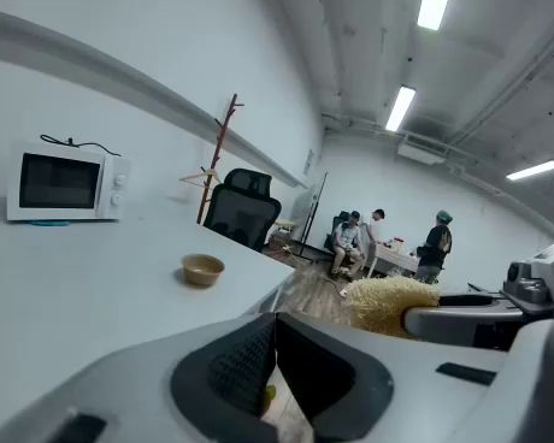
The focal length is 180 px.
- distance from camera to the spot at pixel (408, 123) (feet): 9.3
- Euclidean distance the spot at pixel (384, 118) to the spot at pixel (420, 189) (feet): 6.0
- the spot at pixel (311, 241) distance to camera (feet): 14.1
